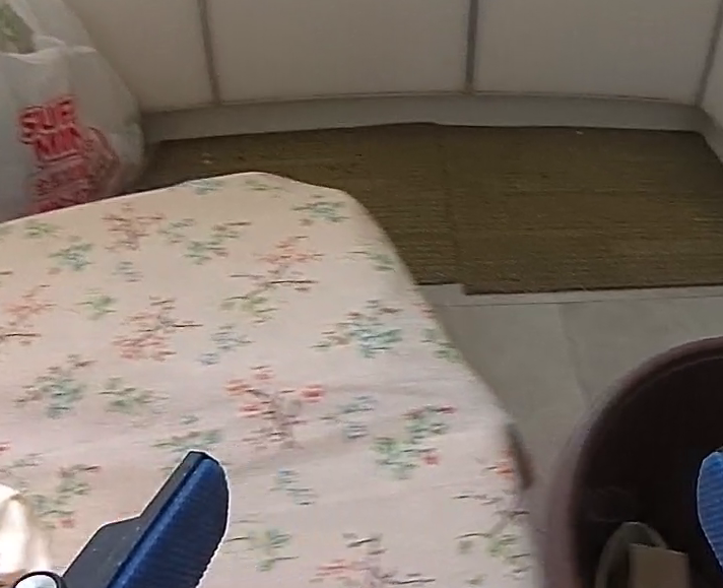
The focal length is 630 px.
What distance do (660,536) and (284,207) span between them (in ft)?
1.310

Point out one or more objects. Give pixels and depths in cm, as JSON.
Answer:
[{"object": "floral-cloth table", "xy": [233, 350], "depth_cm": 37.8}]

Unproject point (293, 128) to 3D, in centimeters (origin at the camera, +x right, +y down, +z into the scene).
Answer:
(-11.7, -27.4, 101.8)

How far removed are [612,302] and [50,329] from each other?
624 millimetres

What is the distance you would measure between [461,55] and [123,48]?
0.533 metres

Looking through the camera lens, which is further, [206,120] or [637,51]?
[206,120]

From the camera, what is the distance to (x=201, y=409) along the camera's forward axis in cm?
34.6

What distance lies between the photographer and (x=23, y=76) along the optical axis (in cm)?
71.2

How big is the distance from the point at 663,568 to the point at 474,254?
503 mm

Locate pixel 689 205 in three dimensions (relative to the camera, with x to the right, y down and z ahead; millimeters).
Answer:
(499, -137, 858)

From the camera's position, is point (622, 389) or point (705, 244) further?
point (705, 244)

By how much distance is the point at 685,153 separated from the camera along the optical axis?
3.146 ft

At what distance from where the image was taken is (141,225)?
0.472 meters

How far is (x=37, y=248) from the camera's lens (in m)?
0.465

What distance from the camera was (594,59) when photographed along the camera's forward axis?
891 millimetres

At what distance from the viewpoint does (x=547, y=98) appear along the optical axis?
961 millimetres

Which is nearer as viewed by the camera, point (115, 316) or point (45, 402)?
point (45, 402)

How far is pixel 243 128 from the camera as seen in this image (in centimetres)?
101.4
